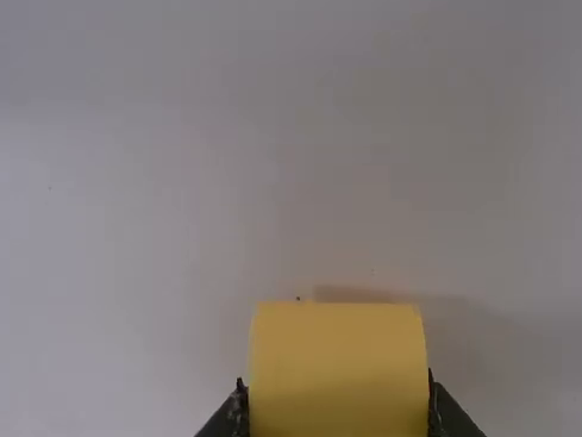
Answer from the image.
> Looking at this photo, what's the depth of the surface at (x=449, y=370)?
Somewhere near 0.099 m.
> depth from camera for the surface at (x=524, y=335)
Close to 0.092 m.
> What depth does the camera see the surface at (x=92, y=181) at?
Approximately 0.107 m.
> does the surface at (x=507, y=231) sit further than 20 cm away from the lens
no
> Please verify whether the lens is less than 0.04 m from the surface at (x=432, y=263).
no
